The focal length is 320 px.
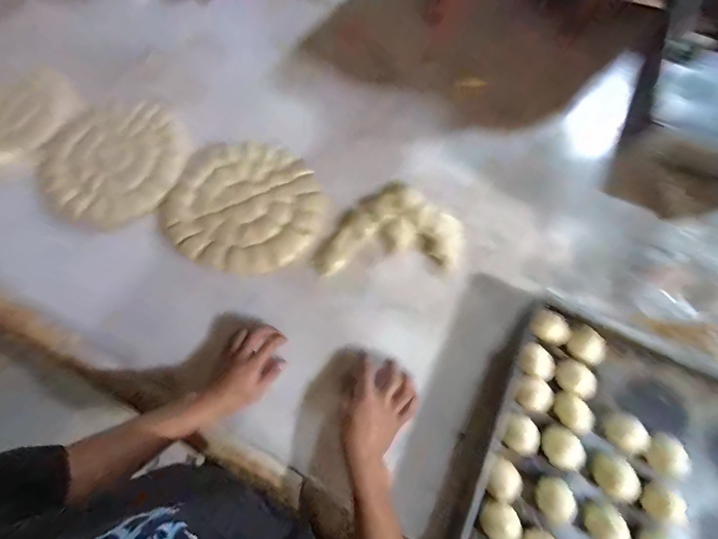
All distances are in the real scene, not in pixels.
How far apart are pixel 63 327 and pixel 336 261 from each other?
0.491 metres

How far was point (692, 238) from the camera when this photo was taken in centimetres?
44.3

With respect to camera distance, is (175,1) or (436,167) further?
(175,1)

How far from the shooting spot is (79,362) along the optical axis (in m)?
0.544

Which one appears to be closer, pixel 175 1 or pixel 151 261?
pixel 151 261

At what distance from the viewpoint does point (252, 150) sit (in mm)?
611

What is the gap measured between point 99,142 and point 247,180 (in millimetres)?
322

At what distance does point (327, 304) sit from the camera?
0.558m

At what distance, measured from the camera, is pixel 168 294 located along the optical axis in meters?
0.566

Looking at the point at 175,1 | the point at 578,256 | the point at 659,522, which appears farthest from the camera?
the point at 175,1

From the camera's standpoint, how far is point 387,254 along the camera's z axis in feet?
1.801

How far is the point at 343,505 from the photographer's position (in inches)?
16.16

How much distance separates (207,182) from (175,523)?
511 mm

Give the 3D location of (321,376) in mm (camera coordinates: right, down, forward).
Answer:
(-55, 159, 482)

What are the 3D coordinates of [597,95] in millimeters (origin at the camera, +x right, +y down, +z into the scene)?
(519, -378, 703)

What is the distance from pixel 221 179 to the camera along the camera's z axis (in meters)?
0.595

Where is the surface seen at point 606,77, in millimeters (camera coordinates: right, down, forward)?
(531, -412, 693)

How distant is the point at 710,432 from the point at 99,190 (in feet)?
3.430

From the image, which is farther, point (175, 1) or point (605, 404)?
point (175, 1)

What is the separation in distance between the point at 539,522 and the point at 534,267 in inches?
14.25

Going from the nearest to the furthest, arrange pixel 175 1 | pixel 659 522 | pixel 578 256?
pixel 659 522
pixel 578 256
pixel 175 1

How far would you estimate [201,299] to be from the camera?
1.833ft

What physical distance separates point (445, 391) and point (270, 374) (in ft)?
0.882
